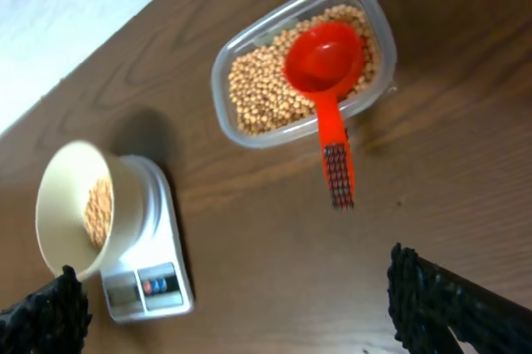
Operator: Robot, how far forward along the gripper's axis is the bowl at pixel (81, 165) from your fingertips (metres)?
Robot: about 0.334 m
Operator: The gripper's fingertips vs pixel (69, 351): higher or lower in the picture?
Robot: higher
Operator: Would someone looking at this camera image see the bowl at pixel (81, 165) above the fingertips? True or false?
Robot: true
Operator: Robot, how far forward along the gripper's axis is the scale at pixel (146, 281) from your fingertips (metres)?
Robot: about 0.251 m
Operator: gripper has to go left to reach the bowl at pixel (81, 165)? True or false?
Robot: true
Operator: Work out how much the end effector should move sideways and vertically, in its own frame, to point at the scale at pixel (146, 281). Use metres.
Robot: 0.106 m left, then 0.230 m down
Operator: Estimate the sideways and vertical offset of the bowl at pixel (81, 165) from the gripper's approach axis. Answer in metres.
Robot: 0.202 m left, then 0.100 m down
